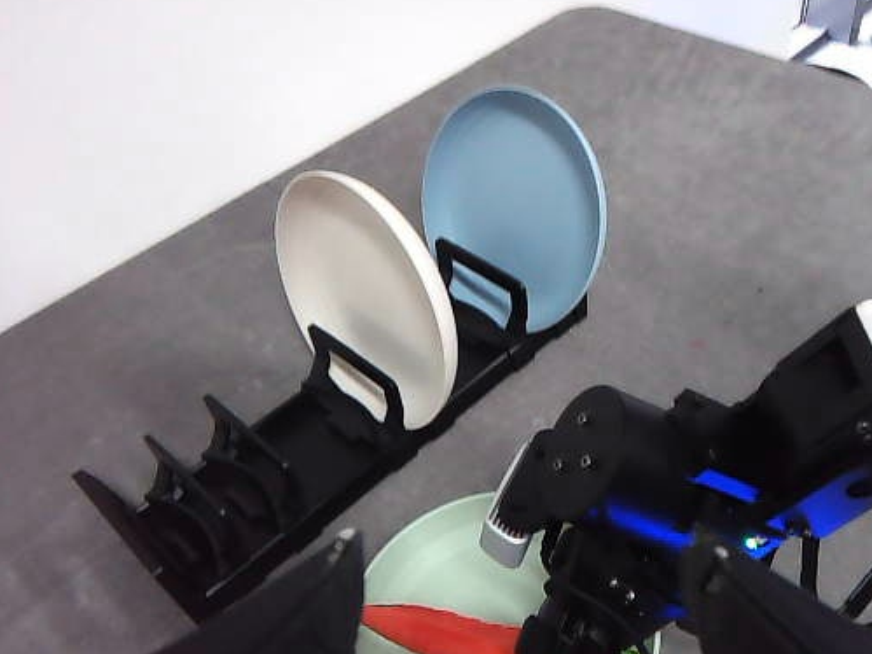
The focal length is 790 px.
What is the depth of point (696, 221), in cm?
79.8
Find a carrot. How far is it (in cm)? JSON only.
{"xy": [446, 632], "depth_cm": 51.3}
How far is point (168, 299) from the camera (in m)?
0.787
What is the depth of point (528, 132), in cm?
64.7
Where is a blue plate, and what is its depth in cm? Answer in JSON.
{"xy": [516, 191], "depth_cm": 67.2}
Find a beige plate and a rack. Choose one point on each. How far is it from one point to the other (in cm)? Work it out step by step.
Beige plate: at (366, 296), depth ≈ 61.8 cm
Rack: at (271, 473), depth ≈ 60.2 cm
Gap in the image plane ≈ 15.2 cm
Depth gap = 61.8 − 60.2 = 1.6 cm
Straight-line distance = √(gap in the image plane² + depth gap²) = √(15.2² + 1.6²) = 15.3 cm
